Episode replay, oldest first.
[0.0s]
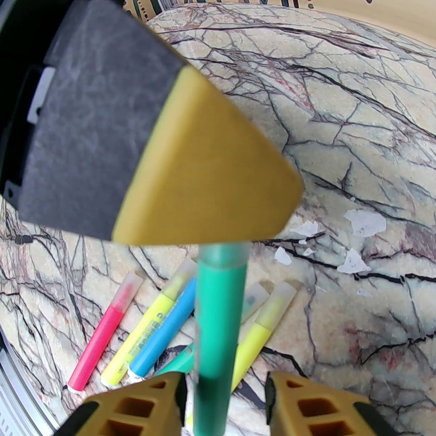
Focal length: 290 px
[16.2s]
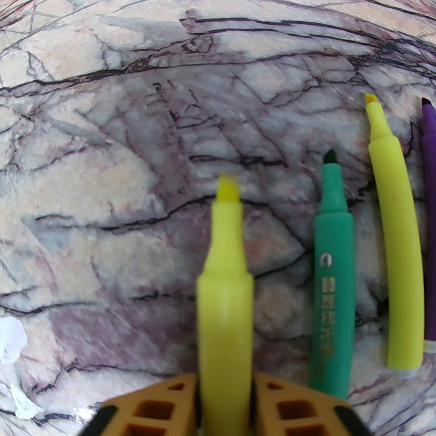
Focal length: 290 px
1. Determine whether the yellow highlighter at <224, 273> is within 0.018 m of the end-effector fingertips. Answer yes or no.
no
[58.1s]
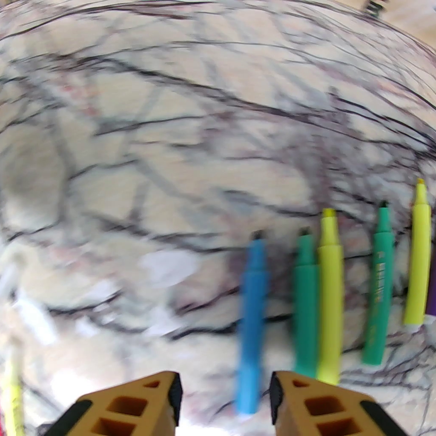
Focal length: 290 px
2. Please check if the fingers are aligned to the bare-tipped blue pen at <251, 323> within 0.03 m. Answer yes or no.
no
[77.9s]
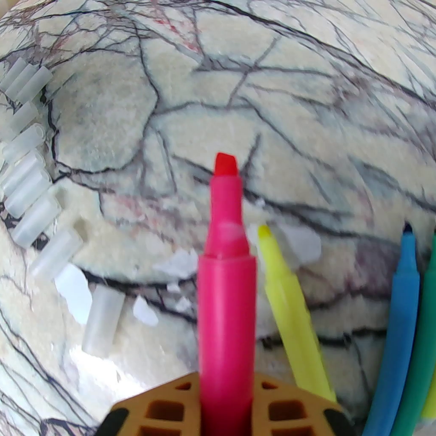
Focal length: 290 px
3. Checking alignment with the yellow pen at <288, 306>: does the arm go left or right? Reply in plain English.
Right, judging by the image.
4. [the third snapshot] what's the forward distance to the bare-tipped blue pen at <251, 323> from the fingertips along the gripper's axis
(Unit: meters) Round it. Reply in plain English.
It's 0.06 m.
